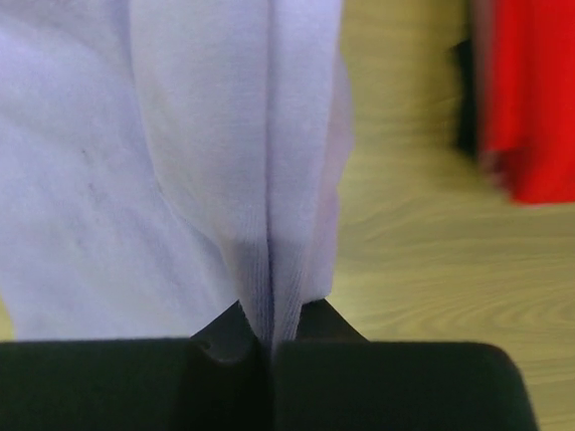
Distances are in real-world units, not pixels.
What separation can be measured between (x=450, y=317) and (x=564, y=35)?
0.604 feet

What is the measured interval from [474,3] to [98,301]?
0.926 feet

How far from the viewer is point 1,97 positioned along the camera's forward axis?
7.36 inches

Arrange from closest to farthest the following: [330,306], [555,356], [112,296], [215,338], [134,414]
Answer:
[134,414]
[215,338]
[330,306]
[112,296]
[555,356]

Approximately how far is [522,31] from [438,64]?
57mm

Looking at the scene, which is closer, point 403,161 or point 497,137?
point 497,137

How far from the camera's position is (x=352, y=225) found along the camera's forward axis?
0.25 metres

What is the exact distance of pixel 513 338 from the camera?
0.29 m

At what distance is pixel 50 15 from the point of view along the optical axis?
0.18m

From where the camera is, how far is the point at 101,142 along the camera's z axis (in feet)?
0.64

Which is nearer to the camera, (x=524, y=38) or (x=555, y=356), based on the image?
(x=524, y=38)

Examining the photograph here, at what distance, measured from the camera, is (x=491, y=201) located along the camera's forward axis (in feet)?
0.86

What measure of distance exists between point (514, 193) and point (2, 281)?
27.8 centimetres

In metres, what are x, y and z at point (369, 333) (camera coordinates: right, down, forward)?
(0.055, 0.079, 0.264)

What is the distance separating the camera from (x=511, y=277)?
277 millimetres

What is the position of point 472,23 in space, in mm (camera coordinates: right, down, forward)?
(116, -121, 241)

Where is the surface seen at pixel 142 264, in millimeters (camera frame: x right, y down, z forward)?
(-76, 26, 209)

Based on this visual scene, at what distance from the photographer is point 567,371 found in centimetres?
30.2

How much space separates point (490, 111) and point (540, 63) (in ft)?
0.10

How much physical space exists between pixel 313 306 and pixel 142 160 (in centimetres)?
13.3

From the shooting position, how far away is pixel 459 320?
275 mm

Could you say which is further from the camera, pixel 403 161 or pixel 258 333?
pixel 403 161

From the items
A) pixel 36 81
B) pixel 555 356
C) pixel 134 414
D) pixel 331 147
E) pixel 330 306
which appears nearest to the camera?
pixel 134 414
